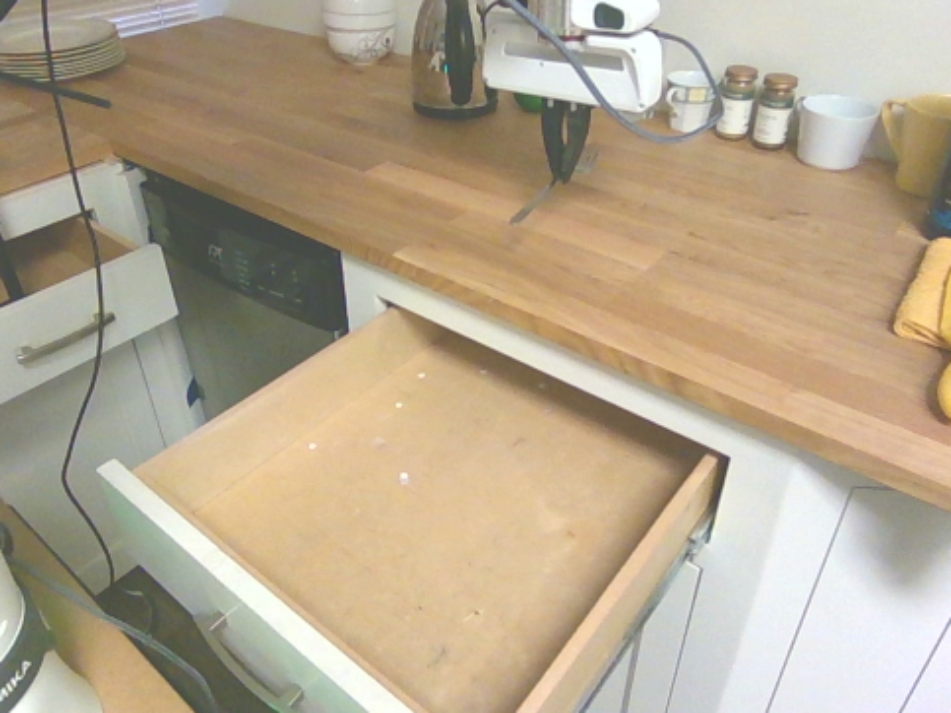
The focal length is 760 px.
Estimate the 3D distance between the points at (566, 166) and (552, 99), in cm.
7.5
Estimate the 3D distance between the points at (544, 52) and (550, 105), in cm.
5.7
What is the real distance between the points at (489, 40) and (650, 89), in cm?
19.0
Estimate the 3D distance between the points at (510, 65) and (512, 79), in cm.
1.5
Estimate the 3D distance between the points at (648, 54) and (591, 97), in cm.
7.6
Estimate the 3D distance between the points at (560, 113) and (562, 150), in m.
0.045
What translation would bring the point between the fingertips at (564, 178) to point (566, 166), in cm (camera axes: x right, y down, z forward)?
-0.1, -1.0, -2.1
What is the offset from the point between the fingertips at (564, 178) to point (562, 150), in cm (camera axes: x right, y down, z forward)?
-0.5, -2.8, -1.9
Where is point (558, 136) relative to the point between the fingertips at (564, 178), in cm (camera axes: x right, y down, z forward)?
-1.1, -4.1, -3.2
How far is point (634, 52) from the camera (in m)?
0.732
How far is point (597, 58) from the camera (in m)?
0.768
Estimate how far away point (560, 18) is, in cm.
74.5
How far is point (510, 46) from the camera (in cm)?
82.2
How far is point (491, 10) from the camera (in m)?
0.832
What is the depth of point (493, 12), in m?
0.831
